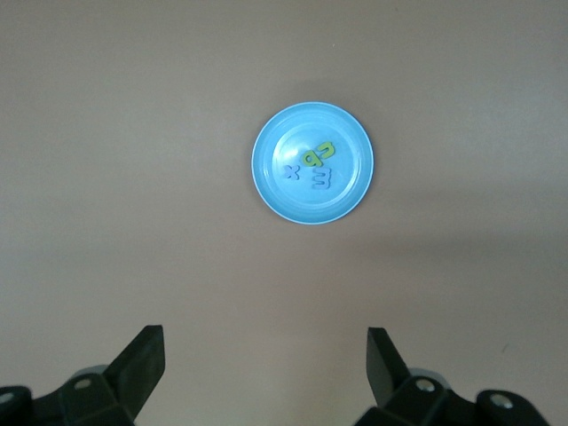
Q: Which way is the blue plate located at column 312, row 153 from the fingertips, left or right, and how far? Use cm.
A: About 5.3 centimeters to the right, I think.
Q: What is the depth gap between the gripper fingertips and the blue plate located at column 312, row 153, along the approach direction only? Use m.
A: It's 0.423 meters.
